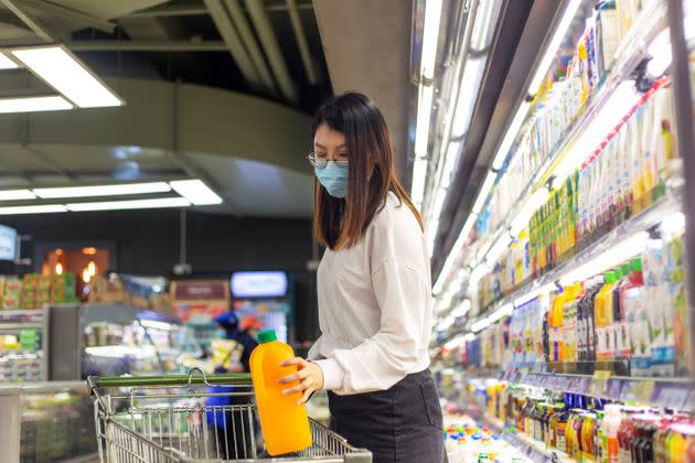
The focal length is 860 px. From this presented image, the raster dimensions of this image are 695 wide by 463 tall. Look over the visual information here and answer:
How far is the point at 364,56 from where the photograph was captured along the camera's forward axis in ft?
16.1

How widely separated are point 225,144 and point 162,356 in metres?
2.48

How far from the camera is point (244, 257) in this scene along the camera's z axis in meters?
14.1

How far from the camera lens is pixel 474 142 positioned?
4.68 metres

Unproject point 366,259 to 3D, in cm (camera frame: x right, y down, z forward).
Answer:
(4, 6, 187)

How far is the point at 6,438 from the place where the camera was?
157 inches

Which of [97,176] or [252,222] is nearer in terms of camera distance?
[97,176]

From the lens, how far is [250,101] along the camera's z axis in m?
10.0

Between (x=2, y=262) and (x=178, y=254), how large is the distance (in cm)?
274

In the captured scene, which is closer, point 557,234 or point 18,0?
point 557,234

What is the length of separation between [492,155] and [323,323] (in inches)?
103

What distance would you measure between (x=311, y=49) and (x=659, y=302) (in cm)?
865

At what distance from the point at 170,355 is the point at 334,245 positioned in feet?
27.6

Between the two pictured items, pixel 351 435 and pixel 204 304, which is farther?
pixel 204 304

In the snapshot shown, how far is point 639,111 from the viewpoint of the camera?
2117mm

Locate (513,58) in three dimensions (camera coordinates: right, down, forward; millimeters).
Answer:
(675, -702, 3506)

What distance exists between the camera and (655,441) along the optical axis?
2.09m

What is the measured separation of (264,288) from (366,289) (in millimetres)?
11976

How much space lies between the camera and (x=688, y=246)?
1305 mm

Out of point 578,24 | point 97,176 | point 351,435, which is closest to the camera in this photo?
point 351,435

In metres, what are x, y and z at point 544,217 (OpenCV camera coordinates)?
(0.77, -0.05, 3.38)

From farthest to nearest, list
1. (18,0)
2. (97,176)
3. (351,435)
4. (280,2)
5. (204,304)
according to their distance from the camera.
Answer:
(204,304)
(97,176)
(280,2)
(18,0)
(351,435)

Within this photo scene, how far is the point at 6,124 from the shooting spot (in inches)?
366
